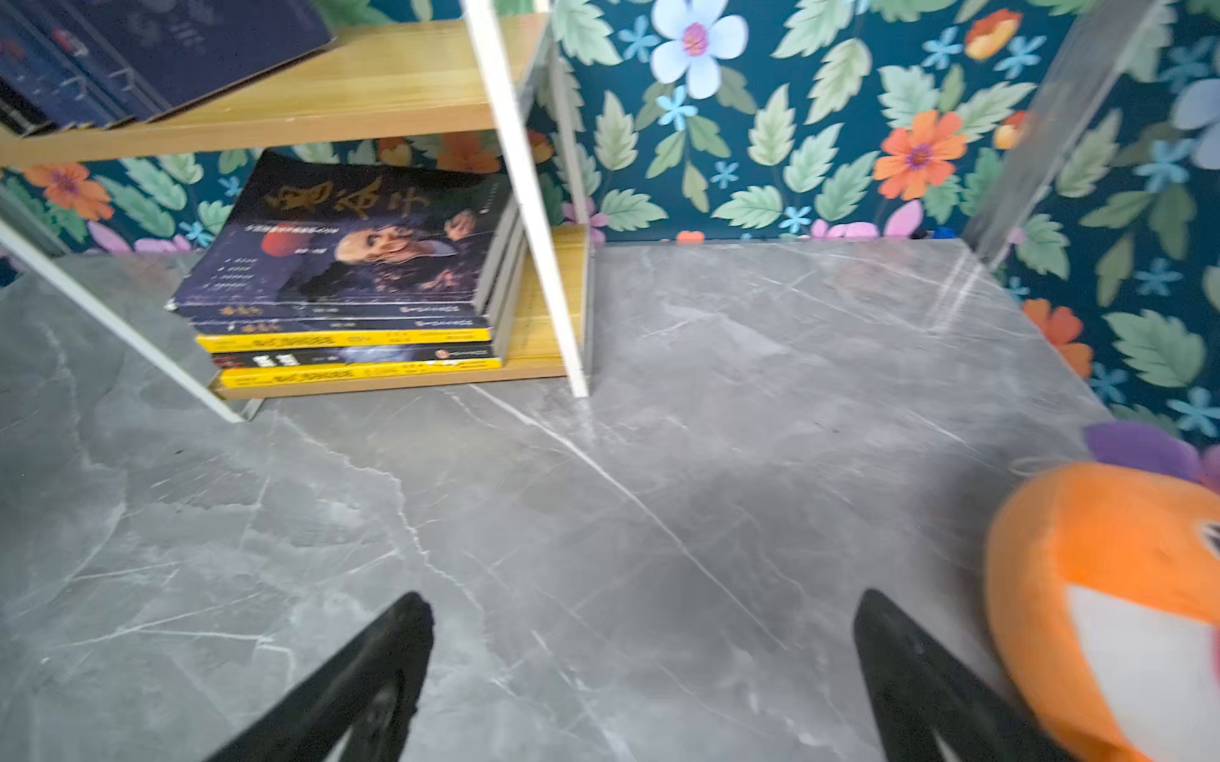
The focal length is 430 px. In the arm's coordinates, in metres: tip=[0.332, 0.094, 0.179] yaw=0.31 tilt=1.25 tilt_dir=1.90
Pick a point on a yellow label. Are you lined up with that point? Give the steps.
Yellow label: pixel (256, 342)
Spot straight below the gripper: (657, 728)
Offset right in the picture ≈ -0.278 m
Offset up in the picture ≈ 0.204 m
Picture right, in the arm's axes = (cos(yaw), sin(yaw)) = (cos(0.31), sin(0.31)) = (0.952, 0.305)
Picture up, in the arm's axes = (-sin(yaw), cos(yaw)) = (-0.305, 0.952)
Move = offset right · picture right + offset up · picture up = -0.278 · (0.952, 0.305) + 0.204 · (-0.305, 0.952) = (-0.327, 0.109) m
Goal = tip + move = (0.332, 0.094) + (-0.327, 0.109) = (0.005, 0.203) m
Length of the move = √((-0.327)² + 0.109²) = 0.345 m
Lined up (within 0.02 m)? 0.345 ≥ 0.02, so no
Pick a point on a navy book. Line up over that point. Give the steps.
Navy book: pixel (337, 242)
Spot straight below the gripper: (657, 728)
Offset right in the picture ≈ -0.226 m
Offset up in the picture ≈ 0.264 m
Picture right, in the arm's axes = (cos(yaw), sin(yaw)) = (cos(0.31), sin(0.31)) = (0.952, 0.305)
Picture up, in the arm's axes = (-sin(yaw), cos(yaw)) = (-0.305, 0.952)
Move = offset right · picture right + offset up · picture up = -0.226 · (0.952, 0.305) + 0.264 · (-0.305, 0.952) = (-0.296, 0.182) m
Goal = tip + move = (0.332, 0.094) + (-0.296, 0.182) = (0.036, 0.276) m
Length of the move = √((-0.296)² + 0.182²) = 0.347 m
Lined up before moving (within 0.02 m)? 0.347 ≥ 0.02, so no
